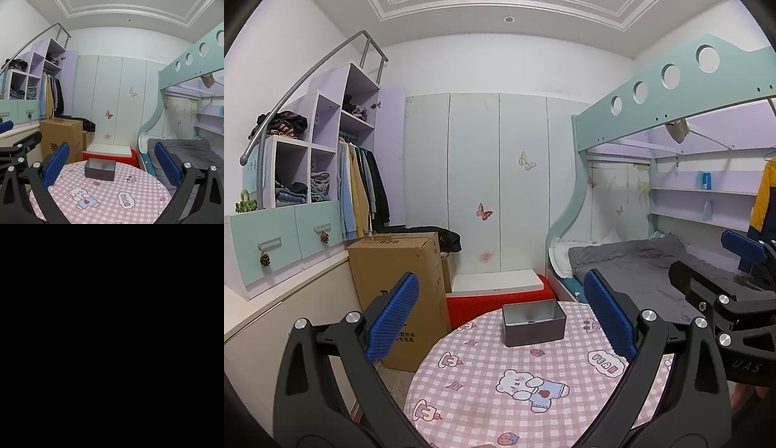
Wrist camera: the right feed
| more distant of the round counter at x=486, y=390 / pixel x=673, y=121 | pixel x=673, y=121 |
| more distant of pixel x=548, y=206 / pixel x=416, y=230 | pixel x=548, y=206 |
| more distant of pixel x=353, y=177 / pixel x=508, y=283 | pixel x=508, y=283 |
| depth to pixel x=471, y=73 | 1.51 m |
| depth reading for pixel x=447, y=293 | 1.32 m |
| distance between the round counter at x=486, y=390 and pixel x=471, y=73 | 1.94 m |
